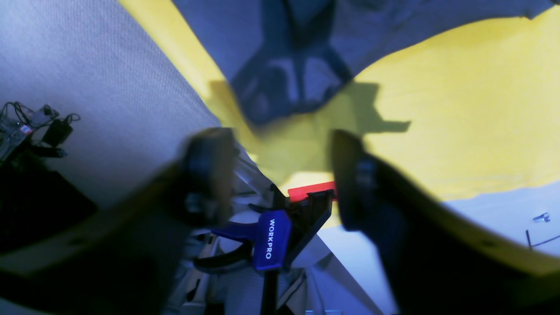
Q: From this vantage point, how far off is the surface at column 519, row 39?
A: Its depth is about 5.3 inches.
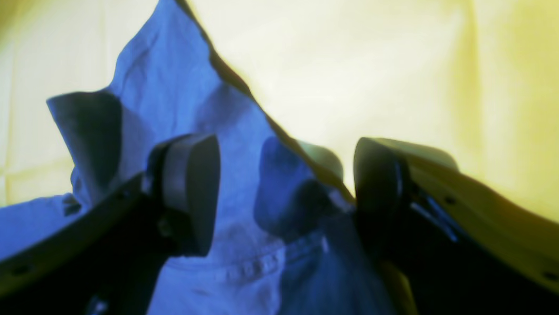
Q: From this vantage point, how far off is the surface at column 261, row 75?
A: Its depth is about 5.8 inches.
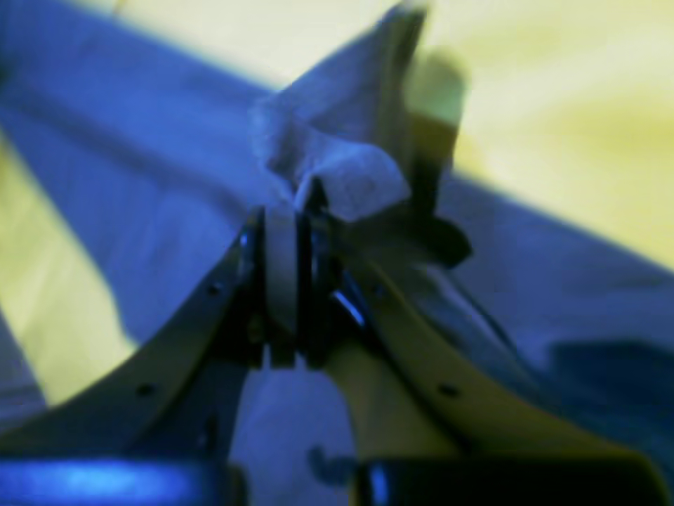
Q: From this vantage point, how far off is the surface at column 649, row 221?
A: Its depth is about 6.2 inches.
